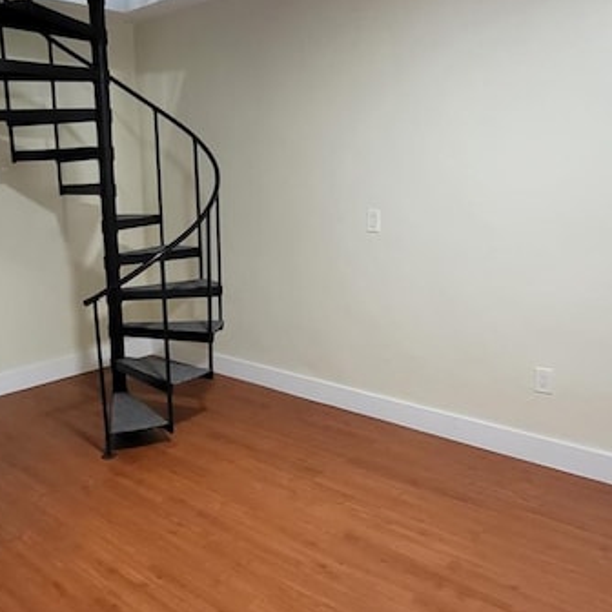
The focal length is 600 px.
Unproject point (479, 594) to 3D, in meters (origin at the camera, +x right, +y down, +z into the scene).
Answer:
(0.57, 0.98, 2.15)

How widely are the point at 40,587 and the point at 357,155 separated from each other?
103 inches

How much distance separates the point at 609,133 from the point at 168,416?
2.56 metres

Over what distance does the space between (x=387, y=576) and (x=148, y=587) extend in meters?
0.85

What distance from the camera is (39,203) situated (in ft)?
12.6

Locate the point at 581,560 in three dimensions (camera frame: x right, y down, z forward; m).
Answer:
(1.00, 0.93, 2.37)

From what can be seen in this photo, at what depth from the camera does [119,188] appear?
4.38 m

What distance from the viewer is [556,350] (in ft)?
9.75

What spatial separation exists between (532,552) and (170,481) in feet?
5.09

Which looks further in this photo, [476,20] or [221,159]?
[221,159]

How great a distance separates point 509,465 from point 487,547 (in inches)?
29.4

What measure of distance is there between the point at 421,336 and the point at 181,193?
202 cm

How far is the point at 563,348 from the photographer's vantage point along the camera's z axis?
2950 millimetres

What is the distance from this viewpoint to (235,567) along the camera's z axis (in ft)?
7.26

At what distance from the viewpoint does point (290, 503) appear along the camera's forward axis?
2.67 metres

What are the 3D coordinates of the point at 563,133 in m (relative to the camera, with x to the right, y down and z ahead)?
(1.12, -0.77, 2.78)

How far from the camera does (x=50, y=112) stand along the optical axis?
10.4 feet

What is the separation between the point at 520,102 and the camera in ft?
9.39

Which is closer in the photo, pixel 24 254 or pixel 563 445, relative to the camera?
pixel 563 445

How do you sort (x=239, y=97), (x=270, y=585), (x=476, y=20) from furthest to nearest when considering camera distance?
1. (x=239, y=97)
2. (x=476, y=20)
3. (x=270, y=585)

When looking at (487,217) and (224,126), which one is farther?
(224,126)

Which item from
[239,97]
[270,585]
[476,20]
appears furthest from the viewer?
[239,97]

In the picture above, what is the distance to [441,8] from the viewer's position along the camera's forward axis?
2985 millimetres
